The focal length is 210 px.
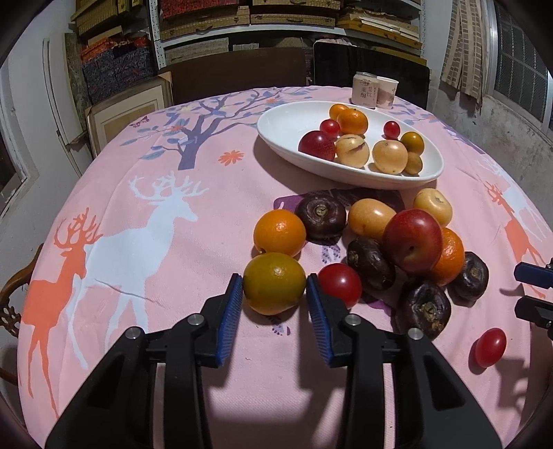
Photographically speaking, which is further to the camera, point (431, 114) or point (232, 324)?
point (431, 114)

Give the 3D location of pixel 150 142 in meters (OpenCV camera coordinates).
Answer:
(-0.227, -0.156, 0.322)

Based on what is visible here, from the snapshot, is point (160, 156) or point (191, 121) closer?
point (160, 156)

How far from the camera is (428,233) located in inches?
3.81

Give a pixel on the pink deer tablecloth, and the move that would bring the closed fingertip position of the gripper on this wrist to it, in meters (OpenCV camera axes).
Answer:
(138, 241), offset (-0.120, -0.022, 0.032)

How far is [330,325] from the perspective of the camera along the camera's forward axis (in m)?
0.076

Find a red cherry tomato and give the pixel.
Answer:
[490, 347]

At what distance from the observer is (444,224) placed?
0.490 ft

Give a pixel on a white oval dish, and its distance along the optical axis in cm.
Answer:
(286,117), 29.8 cm

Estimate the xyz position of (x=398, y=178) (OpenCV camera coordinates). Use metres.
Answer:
(0.108, -0.043, 0.157)

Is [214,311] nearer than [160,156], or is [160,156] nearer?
[214,311]

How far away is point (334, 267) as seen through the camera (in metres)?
0.122

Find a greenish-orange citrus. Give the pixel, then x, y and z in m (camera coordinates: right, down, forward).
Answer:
(273, 282), at (0.000, 0.029, 0.108)

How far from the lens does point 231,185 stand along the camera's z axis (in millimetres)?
217

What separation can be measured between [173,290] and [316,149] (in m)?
0.175

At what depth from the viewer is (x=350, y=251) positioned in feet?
0.426

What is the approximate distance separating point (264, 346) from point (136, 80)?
1.570 metres

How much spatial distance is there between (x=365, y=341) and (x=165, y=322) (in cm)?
12.1

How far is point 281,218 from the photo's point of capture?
0.467ft

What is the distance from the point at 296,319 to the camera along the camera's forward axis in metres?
0.125

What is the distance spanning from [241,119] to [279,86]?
1001 mm
